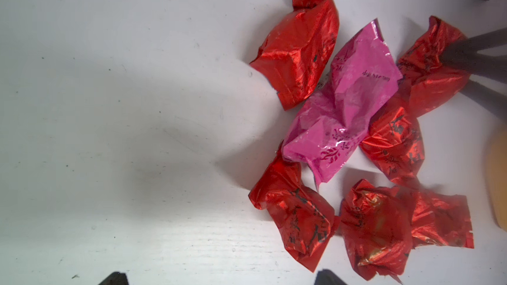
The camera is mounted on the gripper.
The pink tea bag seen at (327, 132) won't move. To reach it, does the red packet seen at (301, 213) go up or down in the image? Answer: up
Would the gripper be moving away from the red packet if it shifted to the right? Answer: no
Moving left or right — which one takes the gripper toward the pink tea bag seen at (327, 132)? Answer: right
